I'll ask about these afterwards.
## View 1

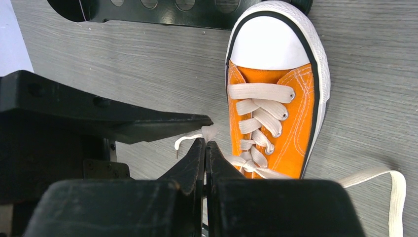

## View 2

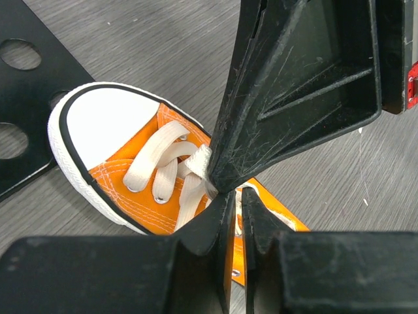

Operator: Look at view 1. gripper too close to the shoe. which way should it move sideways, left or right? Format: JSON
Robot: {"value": "left"}
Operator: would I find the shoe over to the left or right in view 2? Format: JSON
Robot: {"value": "left"}
